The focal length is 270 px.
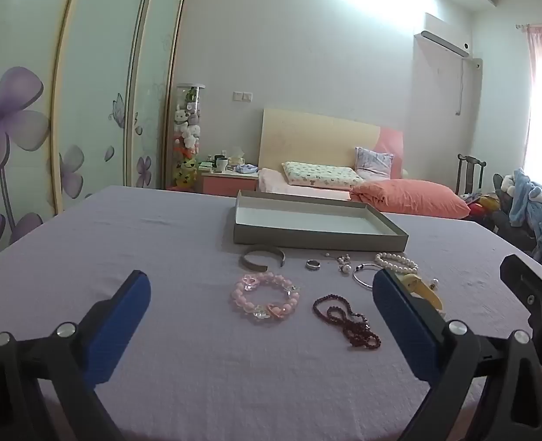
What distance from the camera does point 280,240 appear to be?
0.442 metres

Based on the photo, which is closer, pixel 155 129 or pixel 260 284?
pixel 260 284

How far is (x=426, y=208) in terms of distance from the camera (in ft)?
4.564

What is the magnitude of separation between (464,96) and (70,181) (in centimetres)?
387.0

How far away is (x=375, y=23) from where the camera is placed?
2.066m

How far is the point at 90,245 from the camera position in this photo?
1.144 feet

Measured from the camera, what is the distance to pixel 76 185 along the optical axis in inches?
37.78

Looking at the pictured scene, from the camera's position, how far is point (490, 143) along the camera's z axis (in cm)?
223.5

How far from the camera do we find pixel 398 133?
8.080ft

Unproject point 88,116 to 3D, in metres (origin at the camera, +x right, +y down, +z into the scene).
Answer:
(-0.850, -0.469, 0.968)

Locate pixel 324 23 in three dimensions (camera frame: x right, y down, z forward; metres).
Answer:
(0.539, -1.881, 2.050)

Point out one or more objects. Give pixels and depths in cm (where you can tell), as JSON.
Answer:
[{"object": "pink bead bracelet", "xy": [266, 300]}, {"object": "lilac-covered tabletop", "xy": [177, 372], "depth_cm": 19.5}, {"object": "dark bead necklace", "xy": [347, 320]}]

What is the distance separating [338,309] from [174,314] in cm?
18.9

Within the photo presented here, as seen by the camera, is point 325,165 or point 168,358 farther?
point 325,165

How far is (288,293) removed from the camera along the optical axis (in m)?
0.324

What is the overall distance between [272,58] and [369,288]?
238.7 centimetres

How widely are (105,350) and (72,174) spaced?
1.190 metres
